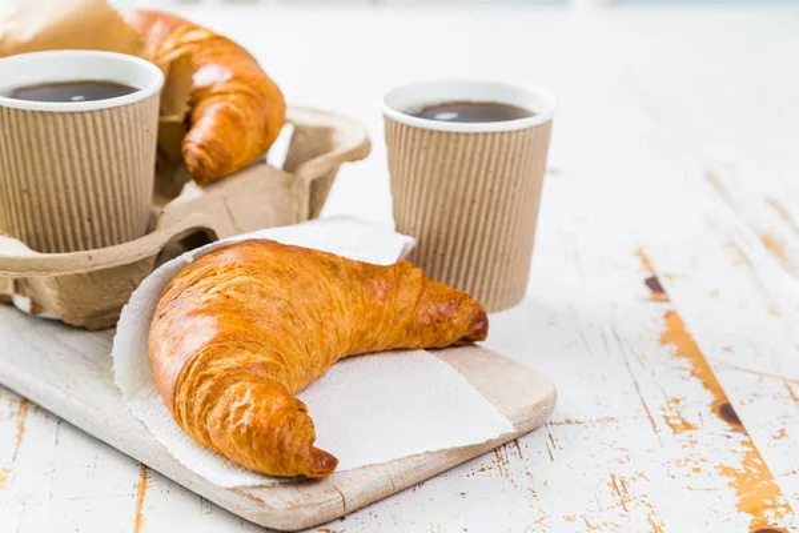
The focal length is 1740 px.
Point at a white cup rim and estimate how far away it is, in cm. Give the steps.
Location: (472, 88)
Opposite edges: (381, 101), (557, 105)
Size in the image = sqrt((557 - 381)**2 + (105 - 101)**2) = 176 px
True size ~ 8.0 cm
Distance = focal length * true size / size in the image = 1740 * 8.0 / 176 = 79.1 cm
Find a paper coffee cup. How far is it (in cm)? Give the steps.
Location: (470, 184)
Opposite edges: (452, 80), (489, 309)
Size in the image = sqrt((489 - 452)**2 + (309 - 80)**2) = 232 px
True size ~ 10.3 cm
Distance = focal length * true size / size in the image = 1740 * 10.3 / 232 = 77.2 cm
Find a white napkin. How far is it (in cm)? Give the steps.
Location: (340, 397)
Opposite edges: (116, 341), (512, 425)
Size in the image = sqrt((512 - 116)**2 + (425 - 341)**2) = 405 px
True size ~ 16.1 cm
Distance = focal length * true size / size in the image = 1740 * 16.1 / 405 = 69.2 cm
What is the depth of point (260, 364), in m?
0.650
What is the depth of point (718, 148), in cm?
104.8
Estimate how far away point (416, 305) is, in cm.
73.2
